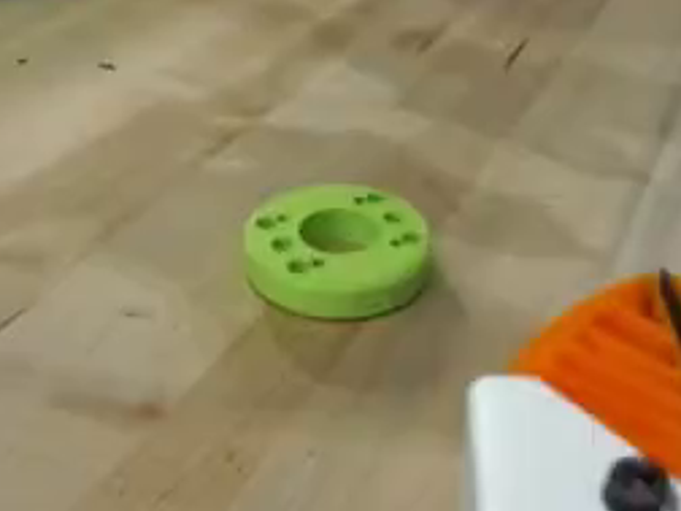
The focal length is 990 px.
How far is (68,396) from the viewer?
399 mm

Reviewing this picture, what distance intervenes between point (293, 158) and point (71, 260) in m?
0.142

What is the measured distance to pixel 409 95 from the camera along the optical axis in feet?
2.040

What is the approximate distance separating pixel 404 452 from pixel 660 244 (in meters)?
0.199

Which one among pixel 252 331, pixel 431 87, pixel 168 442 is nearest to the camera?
pixel 168 442

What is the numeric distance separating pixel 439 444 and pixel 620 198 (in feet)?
0.701

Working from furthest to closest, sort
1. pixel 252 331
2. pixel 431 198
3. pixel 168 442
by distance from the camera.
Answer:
pixel 431 198 > pixel 252 331 > pixel 168 442

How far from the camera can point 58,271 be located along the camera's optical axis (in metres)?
0.465

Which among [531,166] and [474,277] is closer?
[474,277]

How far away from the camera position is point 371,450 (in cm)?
37.7

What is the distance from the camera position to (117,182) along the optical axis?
0.530m

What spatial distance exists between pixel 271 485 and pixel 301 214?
0.151m

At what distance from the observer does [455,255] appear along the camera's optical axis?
482 mm

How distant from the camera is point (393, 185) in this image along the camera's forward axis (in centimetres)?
53.6

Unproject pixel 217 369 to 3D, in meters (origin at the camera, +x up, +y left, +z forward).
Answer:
(-0.047, 0.050, 0.413)

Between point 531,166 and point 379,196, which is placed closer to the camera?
point 379,196

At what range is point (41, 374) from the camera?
40.9 cm

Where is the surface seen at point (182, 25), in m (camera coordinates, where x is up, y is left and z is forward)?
(0.160, 0.109, 0.700)

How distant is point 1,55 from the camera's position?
2.124 ft

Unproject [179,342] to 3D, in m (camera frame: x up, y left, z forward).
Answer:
(-0.037, 0.067, 0.425)

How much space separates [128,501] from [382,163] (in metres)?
0.261

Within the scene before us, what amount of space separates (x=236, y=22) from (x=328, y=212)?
0.280m
